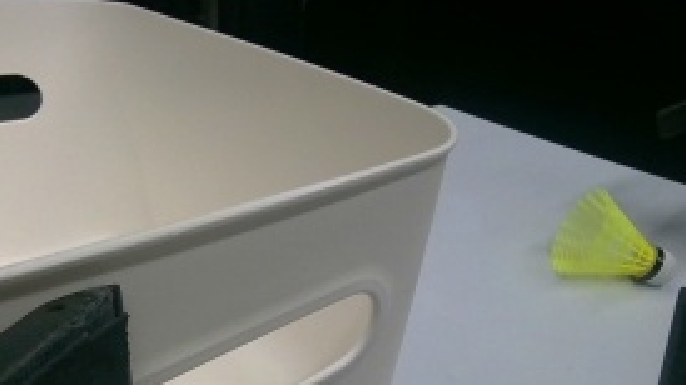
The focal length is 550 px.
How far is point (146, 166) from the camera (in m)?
0.332
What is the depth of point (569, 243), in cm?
38.0
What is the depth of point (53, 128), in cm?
31.2
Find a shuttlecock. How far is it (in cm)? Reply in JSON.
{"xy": [607, 236], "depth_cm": 37.6}
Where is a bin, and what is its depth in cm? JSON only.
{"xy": [194, 221], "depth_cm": 10.5}
